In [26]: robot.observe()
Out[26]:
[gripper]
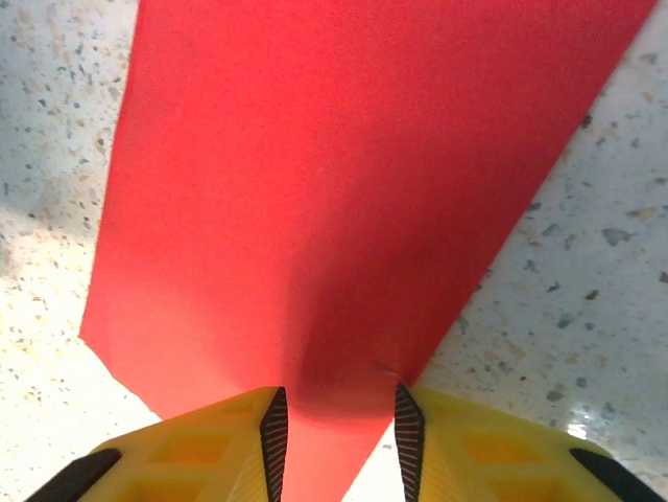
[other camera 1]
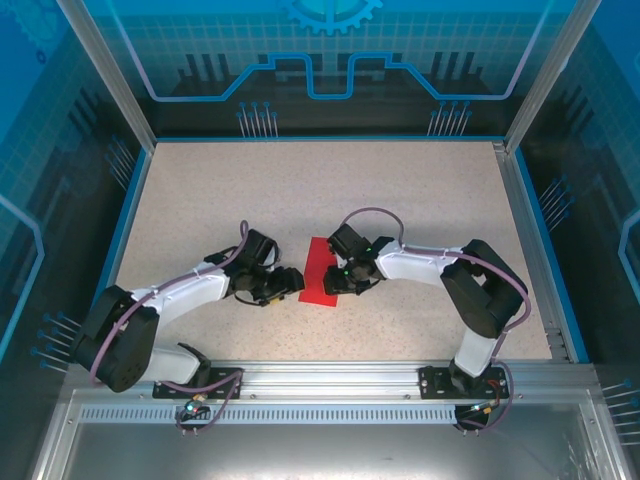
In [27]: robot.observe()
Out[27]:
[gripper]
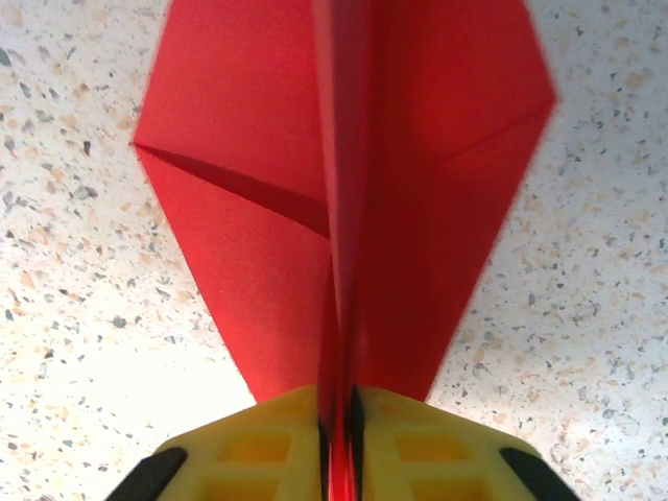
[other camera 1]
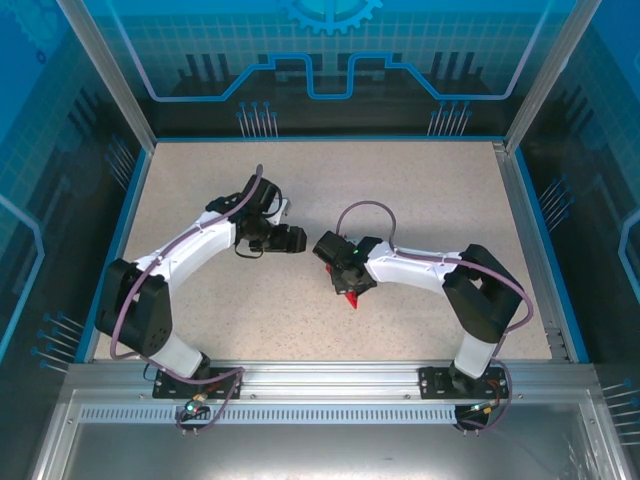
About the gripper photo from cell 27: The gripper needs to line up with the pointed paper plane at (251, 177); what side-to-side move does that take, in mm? Left by 23 mm.
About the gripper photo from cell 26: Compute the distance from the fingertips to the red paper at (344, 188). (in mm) Roughly 49 mm.
